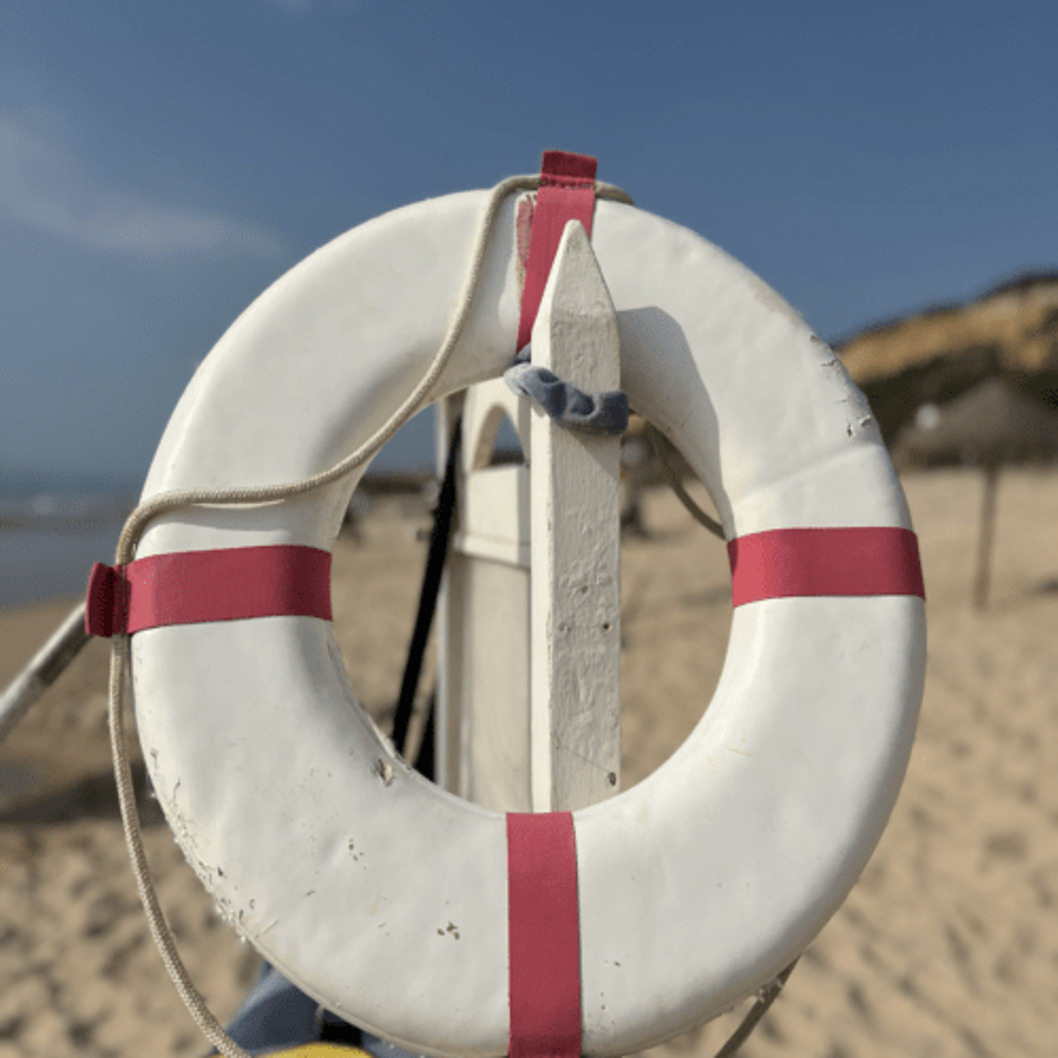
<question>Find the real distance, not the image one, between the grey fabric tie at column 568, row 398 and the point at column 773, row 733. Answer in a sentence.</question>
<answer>It's about 32.5 cm.</answer>
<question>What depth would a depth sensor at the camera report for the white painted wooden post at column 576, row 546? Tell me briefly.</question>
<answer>Roughly 88.7 cm from the viewpoint.</answer>
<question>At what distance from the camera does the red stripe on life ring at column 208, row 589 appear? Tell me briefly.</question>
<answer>88.0 cm from the camera.</answer>
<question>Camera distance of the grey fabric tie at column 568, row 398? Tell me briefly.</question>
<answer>Depth: 86.9 cm.</answer>
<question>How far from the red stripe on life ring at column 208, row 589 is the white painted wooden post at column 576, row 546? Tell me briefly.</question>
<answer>Around 30.3 cm, point to point.</answer>
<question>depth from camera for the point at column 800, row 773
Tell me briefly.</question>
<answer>Depth: 89.2 cm.</answer>
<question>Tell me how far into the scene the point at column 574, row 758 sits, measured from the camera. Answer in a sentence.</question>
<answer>I'd say 88.8 cm.</answer>
